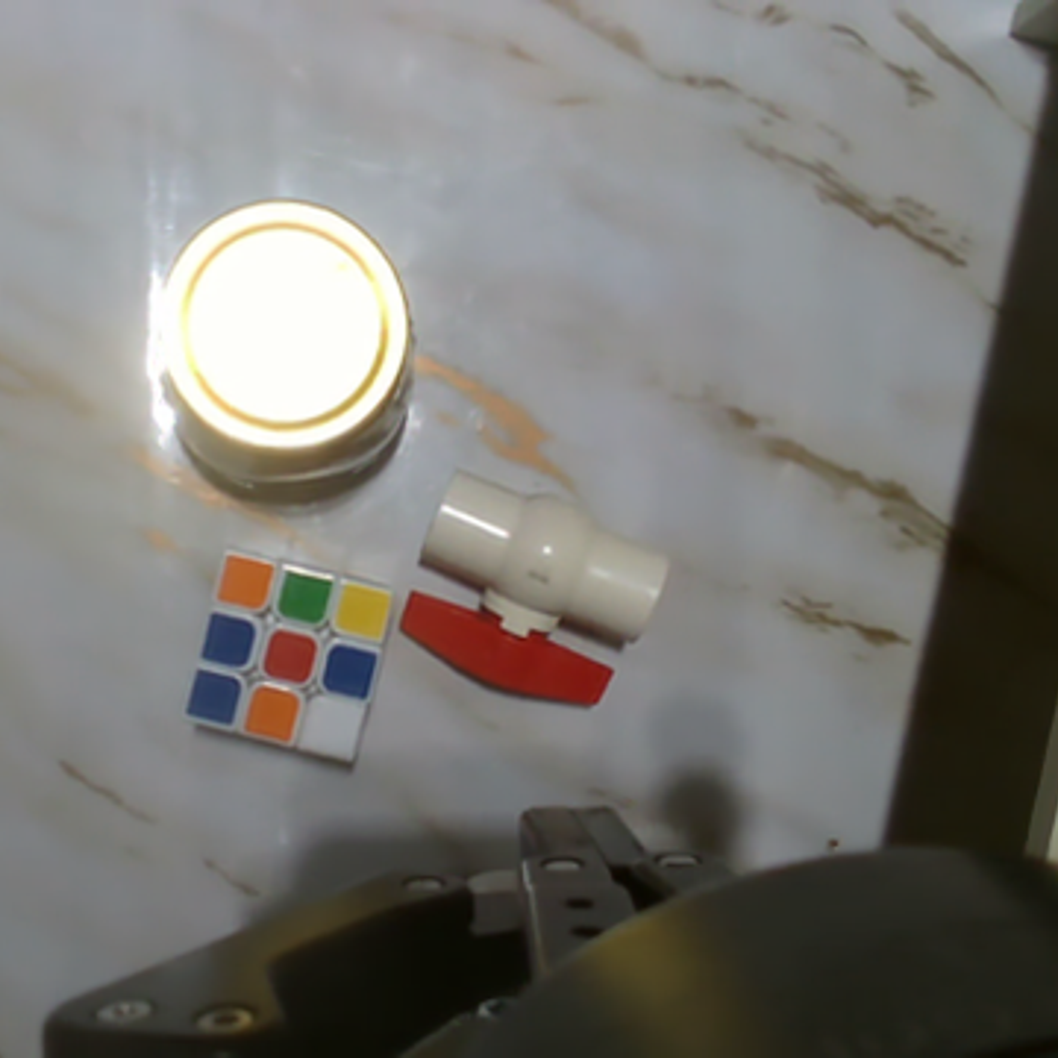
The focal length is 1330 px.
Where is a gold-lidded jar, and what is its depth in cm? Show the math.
Position in the image: (283, 336)
Opposite edges: (164, 352), (410, 333)
Size in pixels = √((410 - 164)² + (352 - 333)²) = 247 px
Physical size ≈ 7.0 cm
Distance = focal length · physical size / size in pixels = 1330 · 7.0 / 247 = 37.7 cm
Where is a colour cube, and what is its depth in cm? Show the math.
Position in the image: (283, 689)
Opposite edges: (268, 743), (312, 572)
Size in pixels = √((312 - 268)² + (743 - 572)²) = 177 px
Physical size ≈ 5.4 cm
Distance = focal length · physical size / size in pixels = 1330 · 5.4 / 177 = 40.6 cm
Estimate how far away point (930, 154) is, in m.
0.47
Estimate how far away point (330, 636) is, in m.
0.40
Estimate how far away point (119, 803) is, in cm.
45.5
